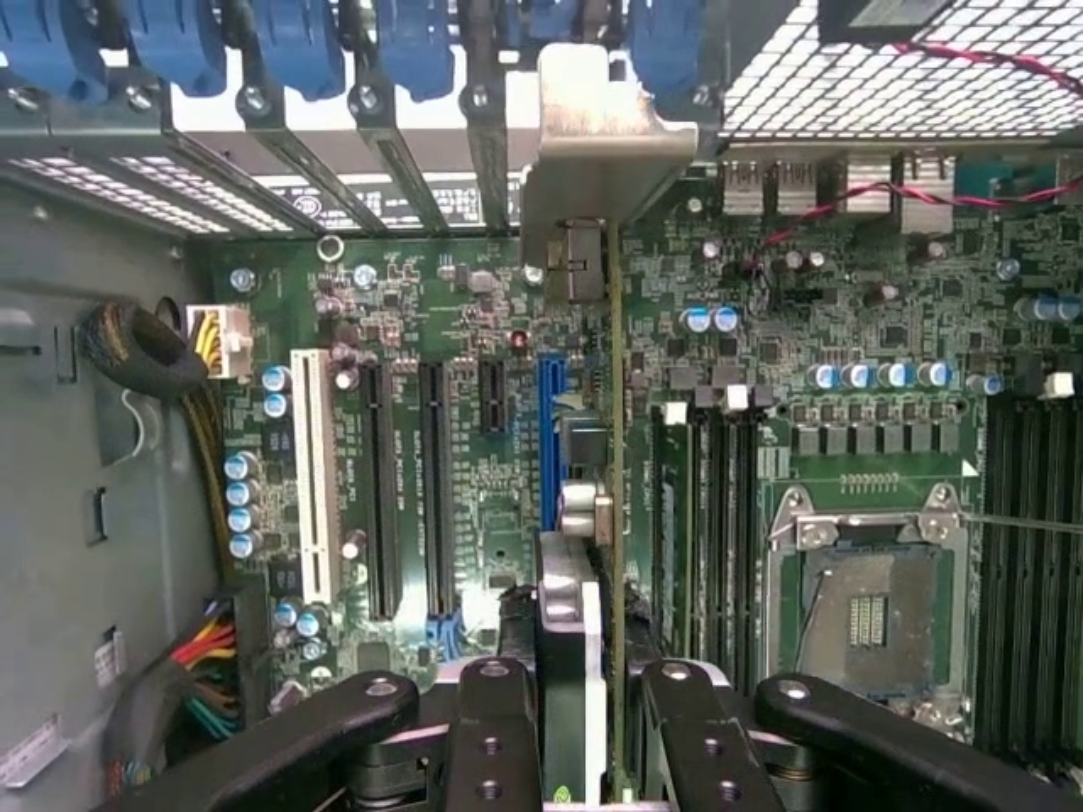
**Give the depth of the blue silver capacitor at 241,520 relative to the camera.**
Approx. 22.6 cm.

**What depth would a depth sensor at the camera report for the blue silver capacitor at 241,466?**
Approx. 22.5 cm.

